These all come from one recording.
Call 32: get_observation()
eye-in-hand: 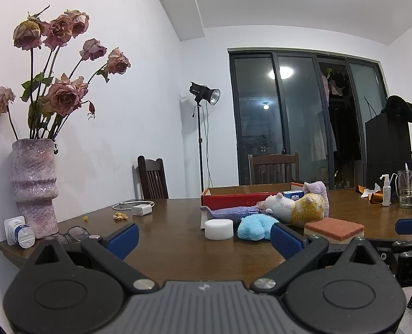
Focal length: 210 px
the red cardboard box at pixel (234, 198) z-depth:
52.8cm.
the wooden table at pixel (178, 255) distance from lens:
32.4cm.
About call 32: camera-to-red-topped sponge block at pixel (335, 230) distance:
27.8cm.
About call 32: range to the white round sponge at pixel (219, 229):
38.7cm.
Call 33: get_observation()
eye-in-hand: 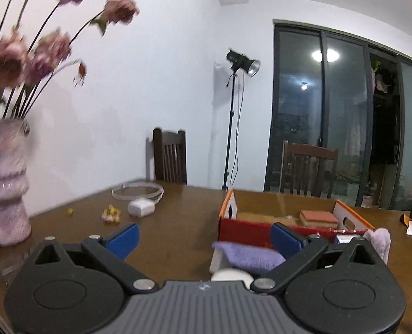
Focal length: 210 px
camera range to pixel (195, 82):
147.7cm.
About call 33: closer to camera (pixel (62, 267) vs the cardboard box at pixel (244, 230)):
Pixel (62, 267).
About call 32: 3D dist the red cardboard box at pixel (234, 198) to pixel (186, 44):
250.4cm.
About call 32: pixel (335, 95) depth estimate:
277.6cm.
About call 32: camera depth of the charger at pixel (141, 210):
63.3cm.
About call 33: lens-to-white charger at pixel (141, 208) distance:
48.9cm.
